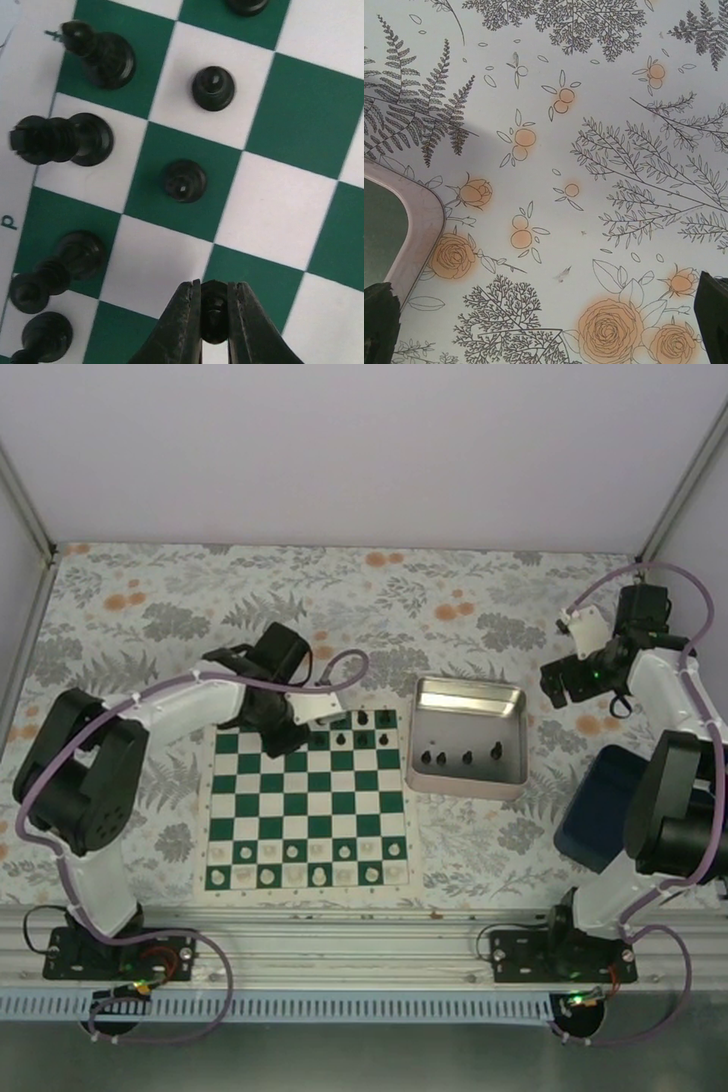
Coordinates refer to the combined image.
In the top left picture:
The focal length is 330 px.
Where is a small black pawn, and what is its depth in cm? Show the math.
Location: (214, 304)
Edge pixels: (214, 280), (214, 344)
Apparent span = 344 - 280 = 64 px
Actual span: about 1.8 cm
Depth = focal length * actual span / apparent span = 330 * 1.8 / 64 = 9.3 cm
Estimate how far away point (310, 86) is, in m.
0.12
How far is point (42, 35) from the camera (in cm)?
12.1
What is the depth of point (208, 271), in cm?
12.8
